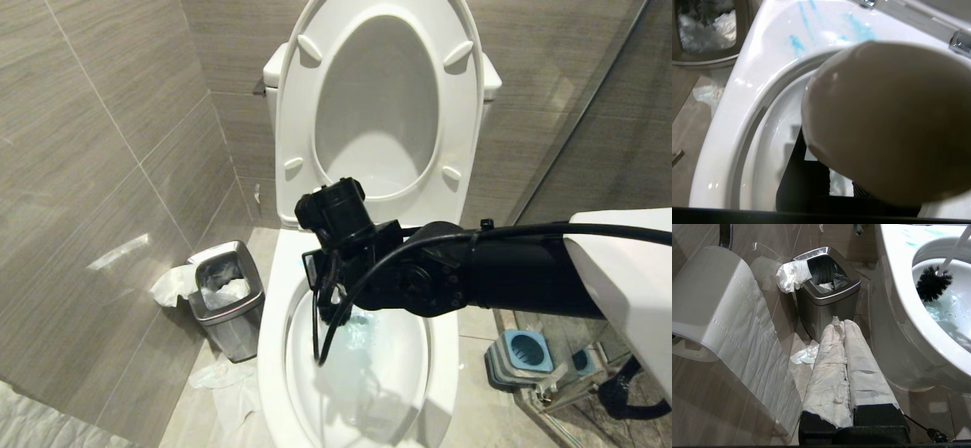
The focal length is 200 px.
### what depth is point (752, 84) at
265 mm

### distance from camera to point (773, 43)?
270 mm

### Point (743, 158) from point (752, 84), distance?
114 mm

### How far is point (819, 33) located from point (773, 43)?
63 mm

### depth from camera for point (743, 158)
298 mm

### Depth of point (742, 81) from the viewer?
265 mm

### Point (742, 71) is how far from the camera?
266 mm

